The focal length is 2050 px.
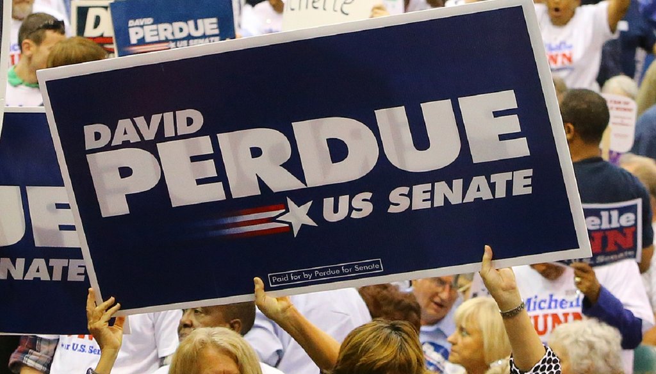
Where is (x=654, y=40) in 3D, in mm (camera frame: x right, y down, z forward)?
(2372, -1064, 14898)

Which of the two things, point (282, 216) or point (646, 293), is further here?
point (646, 293)

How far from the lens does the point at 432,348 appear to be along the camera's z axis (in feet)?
28.3

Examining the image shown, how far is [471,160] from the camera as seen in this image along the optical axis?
5.26m

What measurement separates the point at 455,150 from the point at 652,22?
989 cm

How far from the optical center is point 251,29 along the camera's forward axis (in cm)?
1623

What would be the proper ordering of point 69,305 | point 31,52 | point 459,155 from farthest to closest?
point 31,52
point 69,305
point 459,155

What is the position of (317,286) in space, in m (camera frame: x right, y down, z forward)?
(-0.03, 0.27, 5.47)

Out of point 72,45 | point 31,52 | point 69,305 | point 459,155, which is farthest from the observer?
point 31,52

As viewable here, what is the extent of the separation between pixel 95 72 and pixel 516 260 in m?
1.23

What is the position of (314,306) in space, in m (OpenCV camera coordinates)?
(-0.05, 0.45, 7.64)

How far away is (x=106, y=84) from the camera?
546cm

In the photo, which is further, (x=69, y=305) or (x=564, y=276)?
(x=564, y=276)

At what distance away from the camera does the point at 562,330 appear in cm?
780

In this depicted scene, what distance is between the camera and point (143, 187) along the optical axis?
219 inches

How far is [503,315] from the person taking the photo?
202 inches

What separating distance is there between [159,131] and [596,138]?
14.2 feet

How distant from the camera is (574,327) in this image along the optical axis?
781 cm

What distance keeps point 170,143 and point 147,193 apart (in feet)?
0.58

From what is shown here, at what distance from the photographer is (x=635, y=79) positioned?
14.8 metres

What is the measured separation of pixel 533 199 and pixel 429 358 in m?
3.29

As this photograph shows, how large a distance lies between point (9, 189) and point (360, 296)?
2.13 meters

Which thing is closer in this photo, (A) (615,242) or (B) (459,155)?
(B) (459,155)
